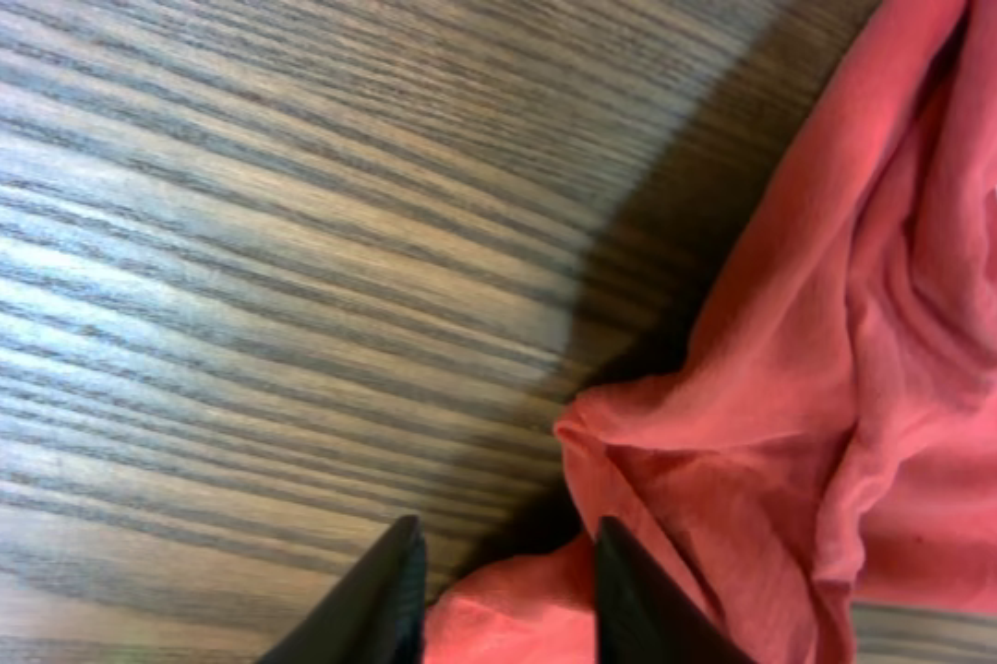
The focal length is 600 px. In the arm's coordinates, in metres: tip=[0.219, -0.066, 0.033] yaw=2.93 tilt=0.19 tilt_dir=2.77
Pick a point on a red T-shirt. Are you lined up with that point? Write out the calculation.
Red T-shirt: pixel (859, 460)
Where the gripper would land: (471, 383)
Error right in the picture ≈ 0.095 m
Error up in the picture ≈ -0.022 m
Picture right, in the arm's axes = (cos(yaw), sin(yaw)) = (cos(2.93), sin(2.93)) = (-0.978, 0.210)
Picture up, in the arm's axes = (-sin(yaw), cos(yaw)) = (-0.210, -0.978)
Move = error right * picture right + error up * picture up = 0.095 * (-0.978, 0.210) + (-0.022) * (-0.210, -0.978) = (-0.088, 0.041) m
Target = tip + move = (0.219, -0.066) + (-0.088, 0.041) = (0.131, -0.025) m
Distance to move = sqrt((-0.088)^2 + 0.041^2) = 0.097 m
Lined up (within 0.02 m)? 0.097 >= 0.02, so no
